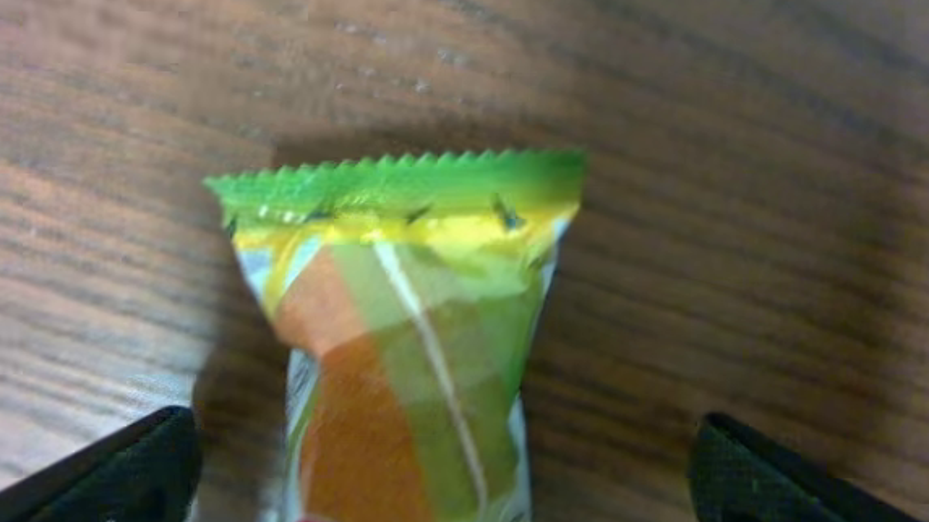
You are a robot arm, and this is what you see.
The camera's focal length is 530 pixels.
Input: sideways and vertical correction to aim the gripper at the green Pandan wafer packet seen at (396, 248)? Give it in centimetres. Round it. Digits only. Use signs: + is right and down.
Output: -1, -4
